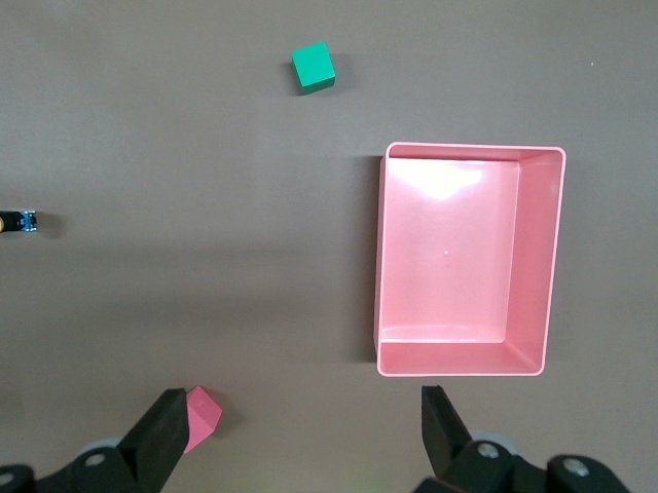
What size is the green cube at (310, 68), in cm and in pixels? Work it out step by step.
Physical size ≈ 5.3 cm
Opposite edges: (295, 74), (332, 62)
Size in the image = √((332 - 295)² + (74 - 62)²) = 39 px
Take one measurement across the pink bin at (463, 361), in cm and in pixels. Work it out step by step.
Physical size ≈ 24.9 cm
Opposite edges: (376, 258), (554, 264)
Size in the image = √((554 - 376)² + (264 - 258)²) = 178 px
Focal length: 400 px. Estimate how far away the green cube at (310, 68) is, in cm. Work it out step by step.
Distance = focal length × physical size / size in the image = 400 × 5.3 / 39 = 54.4 cm
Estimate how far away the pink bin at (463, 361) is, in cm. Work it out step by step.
Distance = focal length × physical size / size in the image = 400 × 24.9 / 178 = 56.0 cm
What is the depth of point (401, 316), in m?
0.648
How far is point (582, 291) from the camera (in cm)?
65.0
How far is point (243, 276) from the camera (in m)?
0.630
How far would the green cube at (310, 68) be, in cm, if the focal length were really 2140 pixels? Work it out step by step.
Distance = focal length × physical size / size in the image = 2140 × 5.3 / 39 = 290.8 cm
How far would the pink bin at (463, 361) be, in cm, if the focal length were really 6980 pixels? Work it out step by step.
Distance = focal length × physical size / size in the image = 6980 × 24.9 / 178 = 976.4 cm
